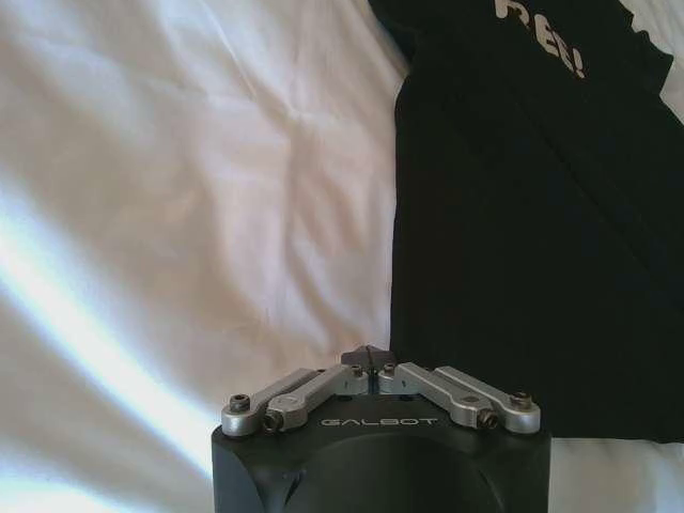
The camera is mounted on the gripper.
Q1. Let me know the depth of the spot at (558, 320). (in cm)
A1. 31.1

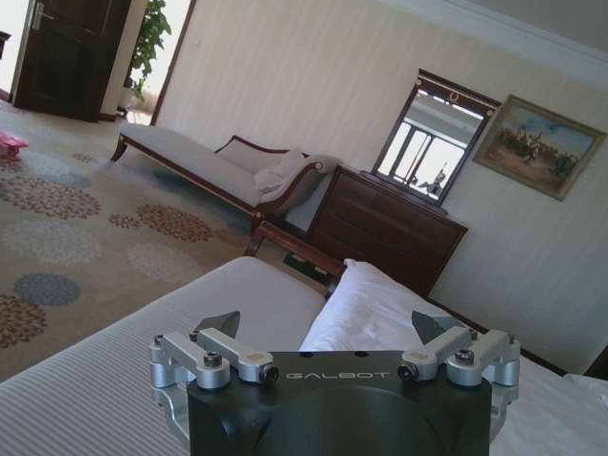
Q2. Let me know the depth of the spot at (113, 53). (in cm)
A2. 413.0

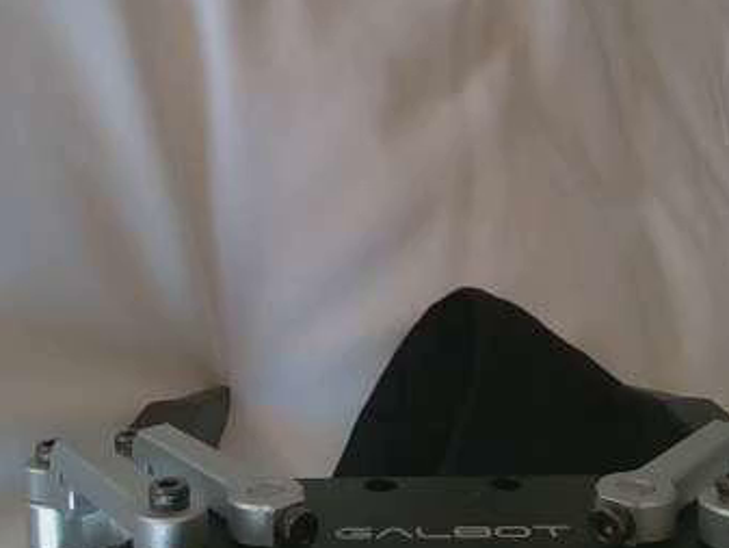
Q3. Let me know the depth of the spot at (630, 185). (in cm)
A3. 32.4

